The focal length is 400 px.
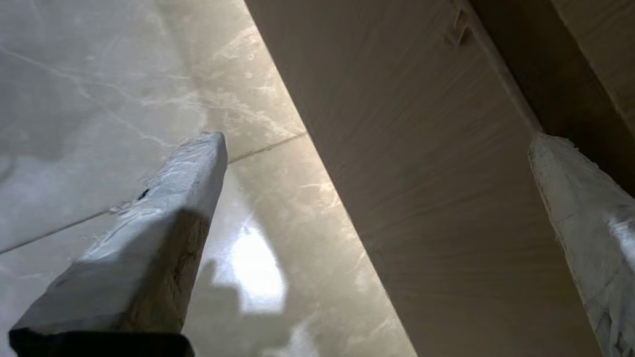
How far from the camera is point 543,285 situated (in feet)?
0.546

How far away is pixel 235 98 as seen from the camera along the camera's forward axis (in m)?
0.610

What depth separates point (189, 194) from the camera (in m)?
0.098

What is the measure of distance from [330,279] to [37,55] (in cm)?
51.6

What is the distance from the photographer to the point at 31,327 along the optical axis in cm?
6.6

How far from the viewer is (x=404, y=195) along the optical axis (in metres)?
0.251

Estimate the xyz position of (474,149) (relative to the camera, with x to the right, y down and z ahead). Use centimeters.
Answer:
(7.0, -1.3, 17.1)

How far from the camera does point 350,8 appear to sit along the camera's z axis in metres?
0.221

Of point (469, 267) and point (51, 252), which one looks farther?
point (51, 252)

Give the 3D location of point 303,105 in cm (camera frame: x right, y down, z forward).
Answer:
(-1.2, -6.8, 36.8)

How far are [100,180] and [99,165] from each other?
0.020 m

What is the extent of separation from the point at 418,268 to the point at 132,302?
23.5 cm

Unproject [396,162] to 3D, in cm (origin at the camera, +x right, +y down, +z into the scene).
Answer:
(4.9, -1.0, 24.2)

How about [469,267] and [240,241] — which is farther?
[240,241]

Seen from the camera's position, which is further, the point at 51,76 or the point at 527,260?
the point at 51,76

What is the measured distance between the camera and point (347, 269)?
0.577 meters

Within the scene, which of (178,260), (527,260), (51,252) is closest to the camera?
(178,260)

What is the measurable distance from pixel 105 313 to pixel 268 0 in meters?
0.326

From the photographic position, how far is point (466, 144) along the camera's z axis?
6.88 inches

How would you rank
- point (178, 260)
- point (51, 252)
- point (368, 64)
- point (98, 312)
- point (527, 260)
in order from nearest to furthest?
1. point (98, 312)
2. point (178, 260)
3. point (527, 260)
4. point (368, 64)
5. point (51, 252)

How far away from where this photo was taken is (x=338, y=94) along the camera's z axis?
284mm

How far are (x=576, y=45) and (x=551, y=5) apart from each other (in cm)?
1.5

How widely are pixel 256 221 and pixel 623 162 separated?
495mm
